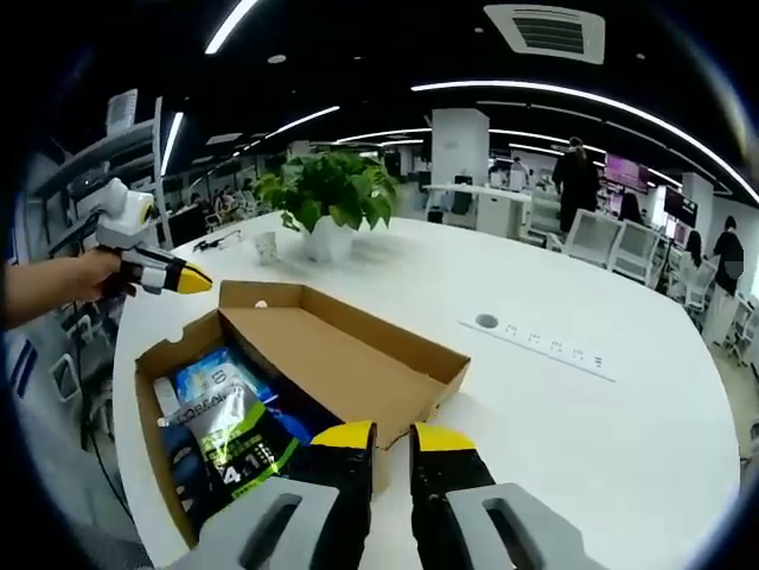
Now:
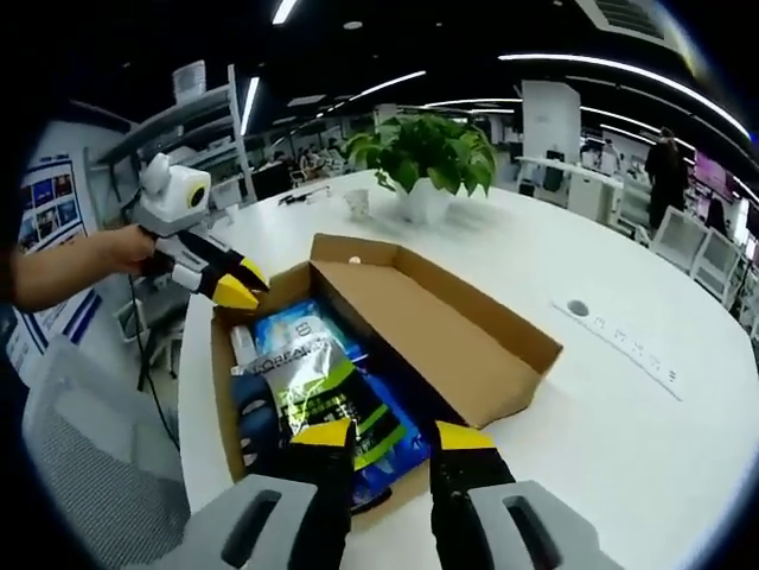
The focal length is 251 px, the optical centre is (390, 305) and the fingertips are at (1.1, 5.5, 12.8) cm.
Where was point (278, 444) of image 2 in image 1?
[209, 488]
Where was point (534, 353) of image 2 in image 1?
[441, 368]
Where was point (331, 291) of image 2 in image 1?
[240, 337]
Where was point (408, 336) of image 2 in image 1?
[311, 373]
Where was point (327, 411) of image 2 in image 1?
[247, 452]
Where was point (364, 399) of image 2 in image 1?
[278, 437]
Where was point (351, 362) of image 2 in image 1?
[263, 404]
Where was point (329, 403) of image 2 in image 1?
[247, 444]
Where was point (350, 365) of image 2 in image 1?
[262, 406]
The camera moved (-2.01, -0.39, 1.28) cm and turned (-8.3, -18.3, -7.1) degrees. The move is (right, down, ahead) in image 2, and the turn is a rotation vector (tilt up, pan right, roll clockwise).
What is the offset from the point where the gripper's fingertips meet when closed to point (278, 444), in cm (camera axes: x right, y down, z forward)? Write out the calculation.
Same point in image 1: (209, 488)
Lens distortion: too large to triangulate
Depth by eye ≈ 14.8 cm
Right of the camera ≈ -8.1 cm
Down from the camera ≈ 10.1 cm
From the fingertips = (right, down, depth) − fingertips = (-8.1, 10.1, 14.8) − (1.1, 5.5, 12.8) = (-9.2, 4.6, 2.0) cm
If I closed now, would that point be between the fingertips? no
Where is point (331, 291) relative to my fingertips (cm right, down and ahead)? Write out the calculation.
Same point in image 1: (240, 337)
Lens distortion: too large to triangulate
Depth by eye ≈ 28.3 cm
Right of the camera = (x − centre x) × depth / focal length = (331 − 390) × 28.3 / 251 = -6.7 cm
Down from the camera = (y − centre y) × depth / focal length = (291 − 305) × 28.3 / 251 = -1.6 cm
From the fingertips = (right, down, depth) − fingertips = (-6.7, -1.6, 28.3) − (1.1, 5.5, 12.8) = (-7.8, -7.1, 15.5) cm
If I closed now, would that point be between the fingertips? no
